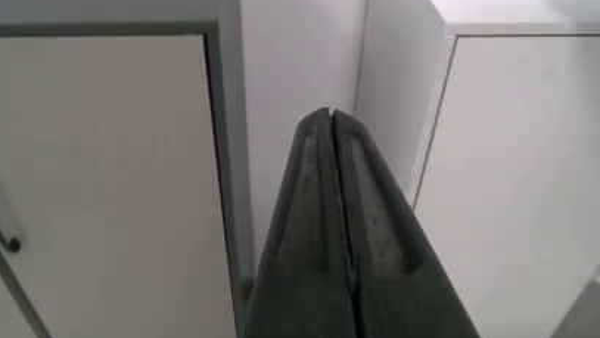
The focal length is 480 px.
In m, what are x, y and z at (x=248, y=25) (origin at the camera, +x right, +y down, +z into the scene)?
(-0.061, -0.166, 0.550)

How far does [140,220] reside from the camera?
0.42 metres

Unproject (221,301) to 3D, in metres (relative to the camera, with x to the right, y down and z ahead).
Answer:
(-0.083, 0.140, 0.512)

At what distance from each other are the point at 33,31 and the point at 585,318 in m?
0.81

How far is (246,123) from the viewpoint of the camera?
0.64 metres

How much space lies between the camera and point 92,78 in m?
0.33

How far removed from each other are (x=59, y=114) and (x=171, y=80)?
0.293 feet

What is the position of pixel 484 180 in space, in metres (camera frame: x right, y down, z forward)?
(0.157, 0.010, 0.416)

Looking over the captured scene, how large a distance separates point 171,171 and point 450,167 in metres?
0.23

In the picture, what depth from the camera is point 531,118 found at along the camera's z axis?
0.37 m

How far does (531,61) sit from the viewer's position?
1.112 feet

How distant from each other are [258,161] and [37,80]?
0.38m

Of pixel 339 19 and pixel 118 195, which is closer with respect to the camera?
pixel 118 195

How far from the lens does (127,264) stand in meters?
0.46

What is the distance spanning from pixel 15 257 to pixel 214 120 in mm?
246

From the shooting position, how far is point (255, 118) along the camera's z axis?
636 mm

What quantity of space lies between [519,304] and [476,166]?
0.760 ft

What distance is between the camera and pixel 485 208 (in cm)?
43.9

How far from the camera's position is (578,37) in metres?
0.33

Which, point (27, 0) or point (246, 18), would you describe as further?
point (246, 18)

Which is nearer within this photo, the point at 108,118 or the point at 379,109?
the point at 108,118
